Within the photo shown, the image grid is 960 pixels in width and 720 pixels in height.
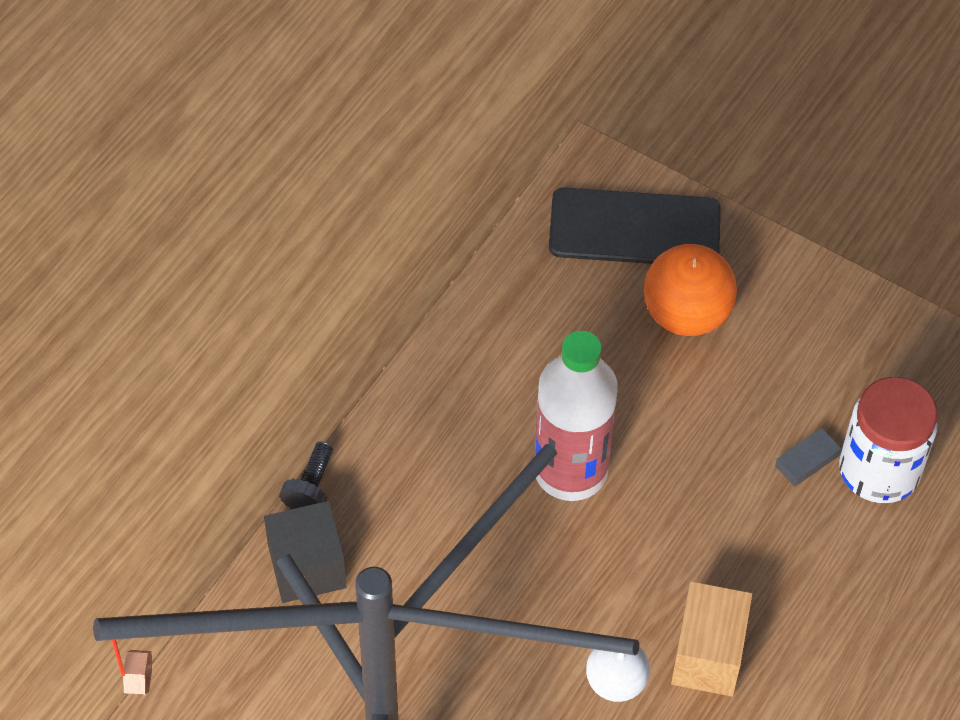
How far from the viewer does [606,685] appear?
1422 mm

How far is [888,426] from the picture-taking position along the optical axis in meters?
1.893

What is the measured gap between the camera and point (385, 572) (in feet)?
4.798

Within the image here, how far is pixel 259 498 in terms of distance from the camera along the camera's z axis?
2673 millimetres

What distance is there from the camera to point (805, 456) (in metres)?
1.979

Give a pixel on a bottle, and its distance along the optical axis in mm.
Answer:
[576,418], 1855 mm

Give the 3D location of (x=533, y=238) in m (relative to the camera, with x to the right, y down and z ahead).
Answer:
(0.048, -0.108, 2.108)

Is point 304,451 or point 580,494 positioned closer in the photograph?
point 580,494

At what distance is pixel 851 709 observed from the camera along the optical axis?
1.873m

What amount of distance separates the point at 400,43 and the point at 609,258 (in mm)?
1005

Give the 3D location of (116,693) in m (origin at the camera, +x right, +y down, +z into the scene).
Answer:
(-0.390, 0.358, 2.546)

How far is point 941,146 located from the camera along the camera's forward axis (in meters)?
2.944

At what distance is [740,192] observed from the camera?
2903 millimetres

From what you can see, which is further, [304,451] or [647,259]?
[304,451]

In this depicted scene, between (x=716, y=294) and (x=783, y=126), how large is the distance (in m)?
0.999

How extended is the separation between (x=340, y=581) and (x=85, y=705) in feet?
2.378

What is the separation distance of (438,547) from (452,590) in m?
0.041

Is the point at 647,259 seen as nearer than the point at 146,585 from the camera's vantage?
Yes
